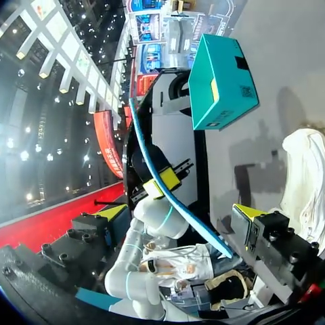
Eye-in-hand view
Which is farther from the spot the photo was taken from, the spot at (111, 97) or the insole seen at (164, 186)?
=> The spot at (111, 97)
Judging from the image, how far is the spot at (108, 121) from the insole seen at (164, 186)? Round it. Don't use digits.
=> Six hundred twenty-six centimetres
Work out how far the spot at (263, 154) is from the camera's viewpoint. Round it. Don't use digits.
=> Thirty-five centimetres
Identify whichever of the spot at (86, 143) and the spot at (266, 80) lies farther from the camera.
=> The spot at (86, 143)
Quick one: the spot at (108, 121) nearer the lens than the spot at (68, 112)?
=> No
